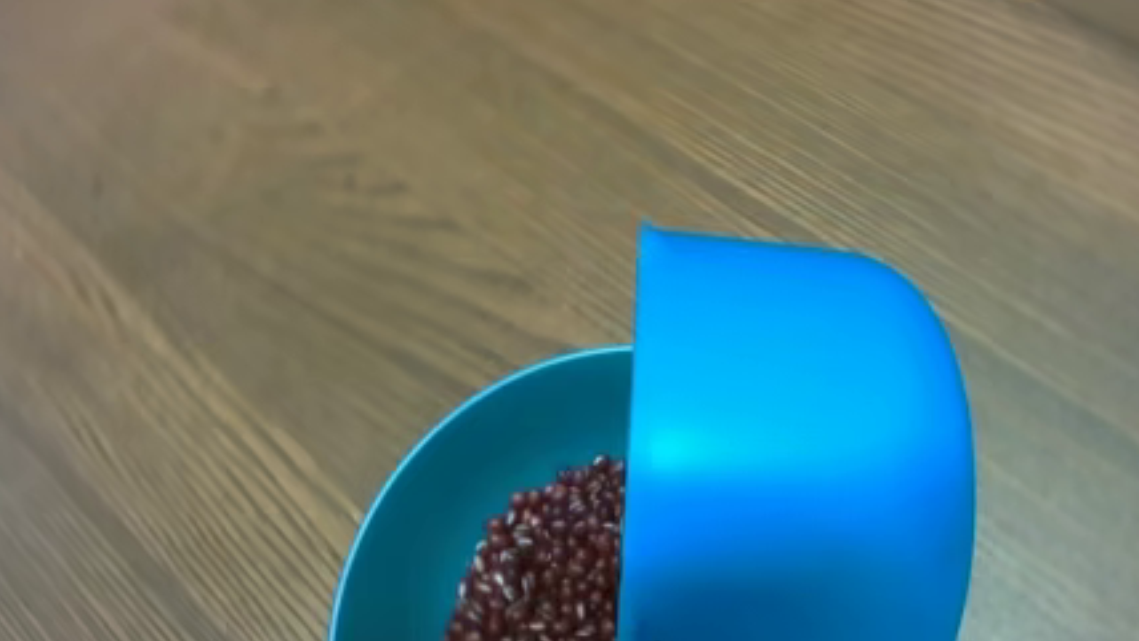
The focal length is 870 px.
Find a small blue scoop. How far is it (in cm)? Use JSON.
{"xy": [802, 480], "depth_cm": 10.0}
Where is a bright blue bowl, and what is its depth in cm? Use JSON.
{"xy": [541, 421], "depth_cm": 27.6}
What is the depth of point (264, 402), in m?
0.38
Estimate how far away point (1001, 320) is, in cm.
35.2
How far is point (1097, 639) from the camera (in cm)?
30.8
